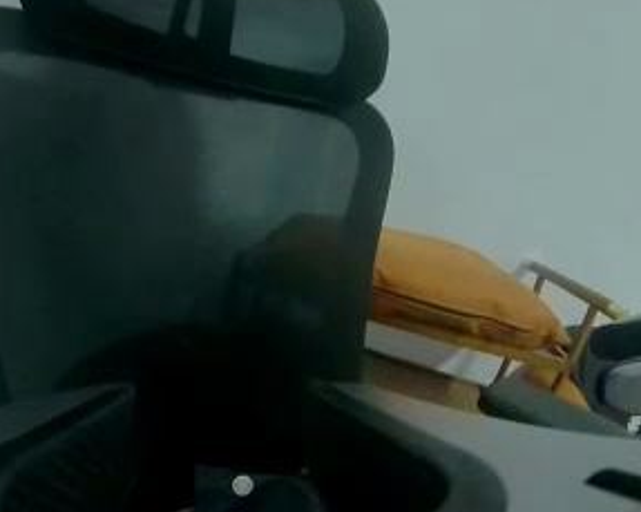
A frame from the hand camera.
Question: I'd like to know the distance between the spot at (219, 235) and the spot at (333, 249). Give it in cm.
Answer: Approximately 15.6 centimetres.

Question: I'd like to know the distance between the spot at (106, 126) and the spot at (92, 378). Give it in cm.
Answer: Approximately 22.6 centimetres.

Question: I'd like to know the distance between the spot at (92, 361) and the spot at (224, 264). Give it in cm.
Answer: Approximately 15.6 centimetres.

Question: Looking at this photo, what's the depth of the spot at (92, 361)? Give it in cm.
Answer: I'd say 24.6 centimetres.

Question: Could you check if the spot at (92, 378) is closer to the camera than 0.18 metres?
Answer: no

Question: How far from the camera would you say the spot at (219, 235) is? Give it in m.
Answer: It's 0.326 metres away.

